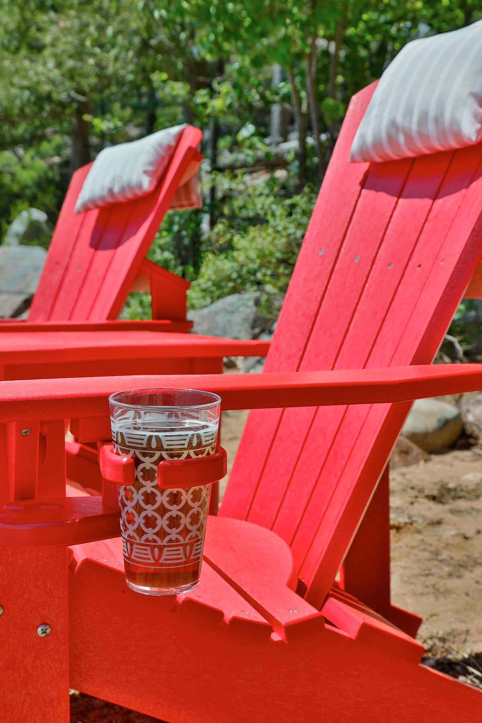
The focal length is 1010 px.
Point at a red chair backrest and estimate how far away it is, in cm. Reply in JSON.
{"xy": [105, 246], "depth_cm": 206.1}
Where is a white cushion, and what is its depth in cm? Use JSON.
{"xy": [128, 170], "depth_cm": 202.3}
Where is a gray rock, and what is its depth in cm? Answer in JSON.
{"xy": [237, 316], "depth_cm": 313.8}
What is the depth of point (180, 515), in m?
1.06
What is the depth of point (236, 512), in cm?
148.0
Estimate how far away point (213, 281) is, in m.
3.44
